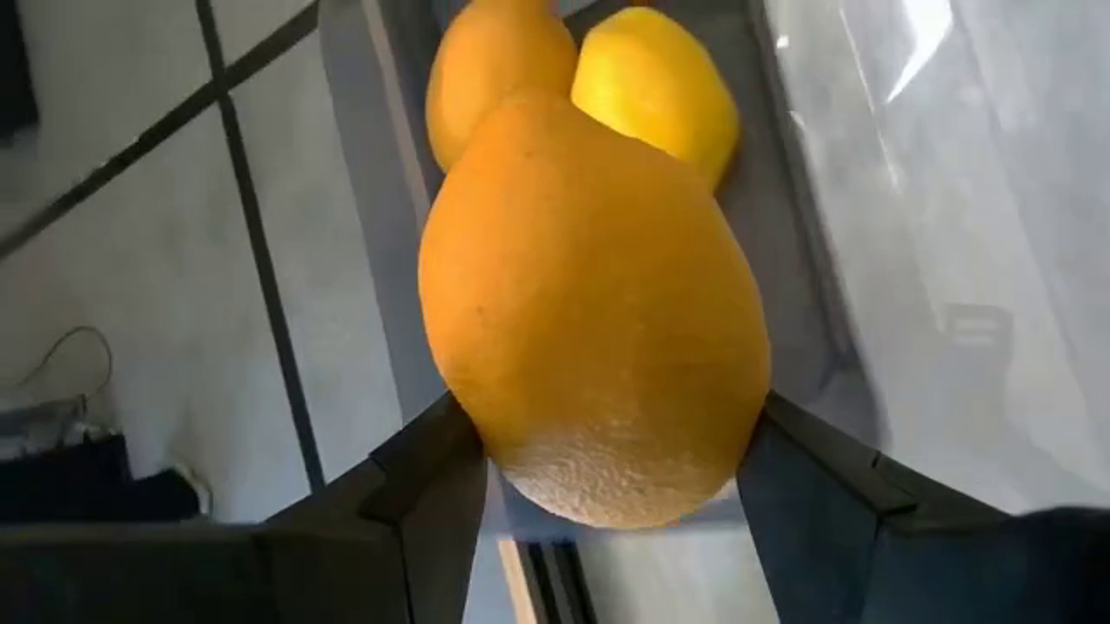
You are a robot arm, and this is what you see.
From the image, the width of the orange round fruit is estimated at 49 mm.
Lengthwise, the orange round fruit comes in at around 70 mm.
